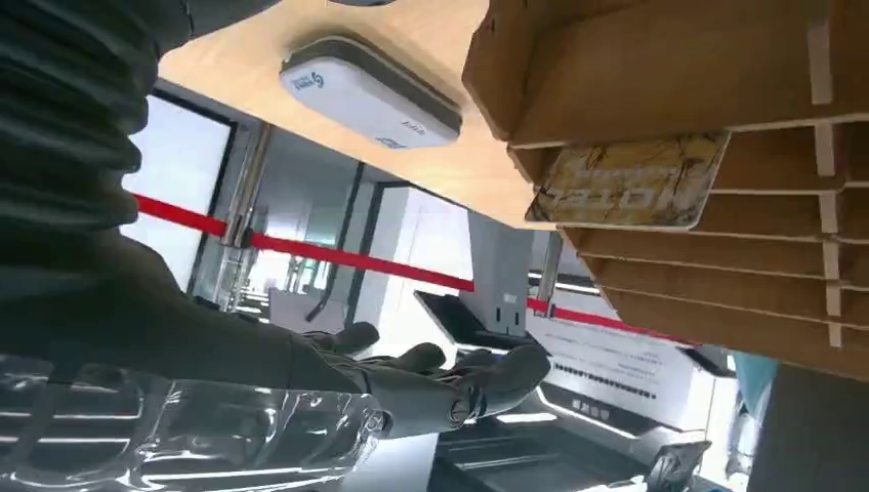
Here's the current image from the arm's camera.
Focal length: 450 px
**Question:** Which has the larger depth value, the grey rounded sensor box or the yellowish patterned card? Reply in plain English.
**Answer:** I think the grey rounded sensor box.

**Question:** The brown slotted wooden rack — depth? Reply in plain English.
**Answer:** Maybe 12.2 centimetres.

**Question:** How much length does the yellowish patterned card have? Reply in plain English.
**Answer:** Somewhere around 4.8 centimetres.

